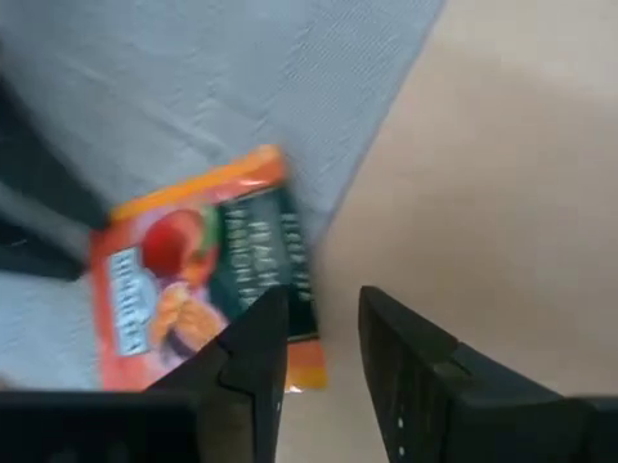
- Which one is more distant from the lens: the point at 98,299 or the point at 298,27? Answer in a sentence.
- The point at 98,299 sits farther back.
- Depth of the point at 108,301 minus depth of the point at 564,247? Tell me briefly.
- Close to 3.9 cm.
- Are the camera and the point at 419,197 separated by more than 6.9 cm?
- Yes
- The point at 242,279 is how far from the point at 298,27? Tell me briefly.
- Roughly 6.5 cm in a straight line.
- what's the real distance the point at 108,301 to the point at 419,197
Tell me briefly.
- approx 9.4 cm
- How much distance separates the camera from the point at 173,71? Tell me briefly.
- Maybe 11.9 cm.
